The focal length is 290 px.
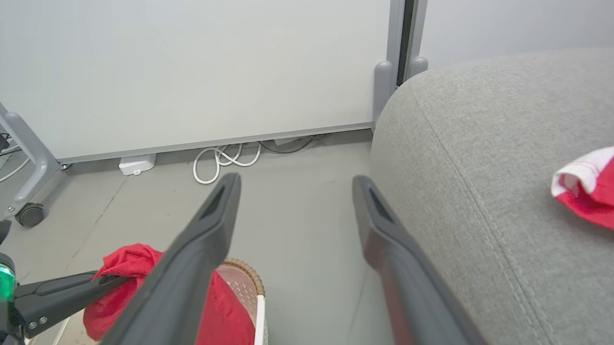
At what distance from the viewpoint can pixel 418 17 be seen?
0.58 metres

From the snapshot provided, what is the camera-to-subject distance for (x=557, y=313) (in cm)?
14.8

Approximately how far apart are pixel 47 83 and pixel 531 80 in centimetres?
91.4

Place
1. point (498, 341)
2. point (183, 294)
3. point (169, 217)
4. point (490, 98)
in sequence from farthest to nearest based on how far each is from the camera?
1. point (169, 217)
2. point (490, 98)
3. point (498, 341)
4. point (183, 294)

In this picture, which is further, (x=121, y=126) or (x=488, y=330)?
(x=121, y=126)

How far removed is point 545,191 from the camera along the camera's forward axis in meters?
0.19

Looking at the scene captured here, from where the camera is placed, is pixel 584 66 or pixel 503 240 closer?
pixel 503 240

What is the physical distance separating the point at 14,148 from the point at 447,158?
142.5cm

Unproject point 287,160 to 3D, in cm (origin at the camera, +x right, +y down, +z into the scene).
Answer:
(-5.6, -3.5, 79.0)

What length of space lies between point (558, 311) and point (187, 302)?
7.37 inches

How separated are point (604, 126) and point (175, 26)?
66.7cm

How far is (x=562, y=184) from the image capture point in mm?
172

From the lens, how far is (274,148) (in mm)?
834

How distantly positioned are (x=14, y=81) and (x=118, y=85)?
25.0 cm

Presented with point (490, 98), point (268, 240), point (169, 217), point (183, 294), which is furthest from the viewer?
point (169, 217)

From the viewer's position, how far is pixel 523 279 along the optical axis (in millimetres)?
167

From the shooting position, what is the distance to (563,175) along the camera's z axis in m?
0.17

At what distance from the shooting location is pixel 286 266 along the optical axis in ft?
1.82

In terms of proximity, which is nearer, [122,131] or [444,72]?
[444,72]

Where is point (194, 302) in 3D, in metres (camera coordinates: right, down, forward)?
(-0.028, 0.032, 0.069)

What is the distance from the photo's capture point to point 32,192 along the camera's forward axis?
2.295ft

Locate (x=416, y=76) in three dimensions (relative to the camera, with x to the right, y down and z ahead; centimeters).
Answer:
(14.7, -13.1, 38.4)

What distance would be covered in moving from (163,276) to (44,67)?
2.688 feet
